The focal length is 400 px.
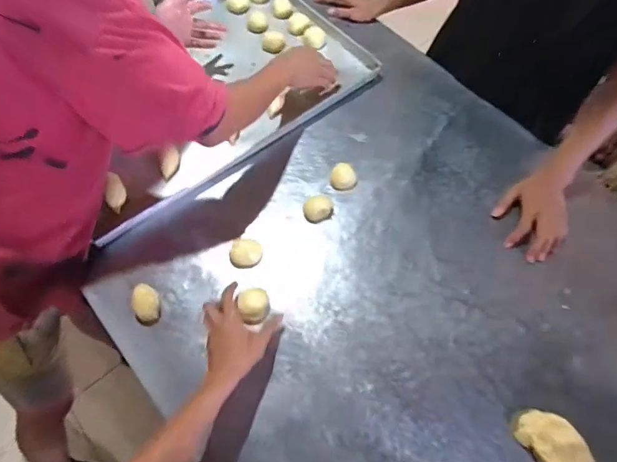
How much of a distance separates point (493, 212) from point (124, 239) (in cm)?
68.5

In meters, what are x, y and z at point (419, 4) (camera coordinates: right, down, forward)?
(0.257, -0.528, 0.956)

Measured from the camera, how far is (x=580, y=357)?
65.1 cm

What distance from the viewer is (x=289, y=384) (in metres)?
0.622

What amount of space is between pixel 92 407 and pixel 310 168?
96.7 cm

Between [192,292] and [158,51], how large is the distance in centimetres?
37.9

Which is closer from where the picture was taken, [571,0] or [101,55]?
[101,55]

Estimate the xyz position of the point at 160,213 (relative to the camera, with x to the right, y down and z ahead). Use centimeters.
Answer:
(-26.8, -3.1, 72.3)

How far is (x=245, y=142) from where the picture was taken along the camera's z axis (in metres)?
0.834

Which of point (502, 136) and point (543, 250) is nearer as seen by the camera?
point (543, 250)

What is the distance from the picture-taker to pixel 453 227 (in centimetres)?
76.4

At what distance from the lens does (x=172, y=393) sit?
63.1cm

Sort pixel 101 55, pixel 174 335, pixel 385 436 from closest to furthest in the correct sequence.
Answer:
pixel 101 55
pixel 385 436
pixel 174 335

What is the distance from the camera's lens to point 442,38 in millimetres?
937

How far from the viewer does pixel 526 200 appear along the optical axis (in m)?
0.747

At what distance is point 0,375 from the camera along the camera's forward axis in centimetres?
69.3

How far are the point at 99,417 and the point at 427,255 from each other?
3.459 ft

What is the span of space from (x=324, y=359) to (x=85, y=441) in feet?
3.003

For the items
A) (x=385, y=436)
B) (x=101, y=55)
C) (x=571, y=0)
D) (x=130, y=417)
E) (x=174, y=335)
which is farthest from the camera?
(x=130, y=417)

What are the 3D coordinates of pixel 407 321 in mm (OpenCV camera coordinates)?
(165, 152, 672)

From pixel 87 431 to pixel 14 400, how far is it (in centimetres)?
45.2

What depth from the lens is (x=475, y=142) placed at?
0.844m

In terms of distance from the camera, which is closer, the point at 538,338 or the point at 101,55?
the point at 101,55
